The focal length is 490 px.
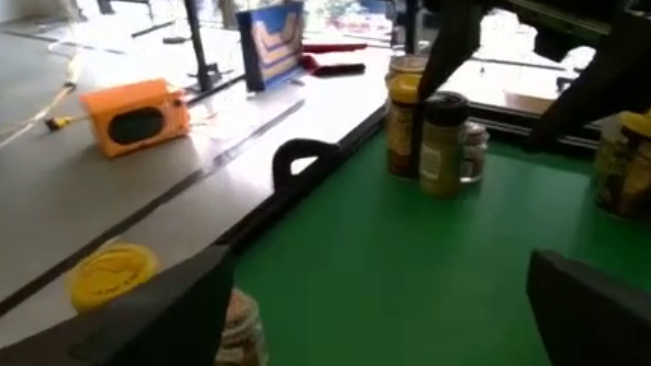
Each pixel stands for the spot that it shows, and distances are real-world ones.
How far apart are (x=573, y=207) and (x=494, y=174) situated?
92 mm

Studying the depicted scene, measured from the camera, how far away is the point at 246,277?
0.431 metres

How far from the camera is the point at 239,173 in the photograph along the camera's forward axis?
2174 millimetres

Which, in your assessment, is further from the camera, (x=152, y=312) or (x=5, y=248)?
(x=5, y=248)

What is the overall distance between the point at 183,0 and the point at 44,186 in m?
1.241

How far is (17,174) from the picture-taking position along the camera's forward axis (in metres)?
2.237

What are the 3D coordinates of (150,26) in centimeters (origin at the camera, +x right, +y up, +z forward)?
(-131.5, 118.0, 371.9)

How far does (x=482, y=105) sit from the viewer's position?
67.3 cm

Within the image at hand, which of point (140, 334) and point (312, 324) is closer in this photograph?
point (140, 334)

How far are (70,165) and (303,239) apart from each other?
2.155 m

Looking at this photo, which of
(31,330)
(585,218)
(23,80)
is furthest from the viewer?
(23,80)

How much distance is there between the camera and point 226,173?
7.147 feet

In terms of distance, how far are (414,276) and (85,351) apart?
14.98 inches

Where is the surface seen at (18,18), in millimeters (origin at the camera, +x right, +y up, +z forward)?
(-2535, 1359, 4092)

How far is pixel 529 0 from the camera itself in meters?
0.271

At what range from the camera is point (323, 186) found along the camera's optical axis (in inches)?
21.47

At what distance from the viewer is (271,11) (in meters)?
2.987

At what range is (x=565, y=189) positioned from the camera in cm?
51.6

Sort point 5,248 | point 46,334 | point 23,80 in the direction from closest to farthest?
point 46,334 → point 5,248 → point 23,80

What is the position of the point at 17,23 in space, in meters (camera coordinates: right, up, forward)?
(-2.569, 1.333, 4.127)

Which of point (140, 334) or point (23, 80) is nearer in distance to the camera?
point (140, 334)

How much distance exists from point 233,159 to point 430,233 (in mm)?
1894

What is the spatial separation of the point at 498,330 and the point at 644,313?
0.318 metres
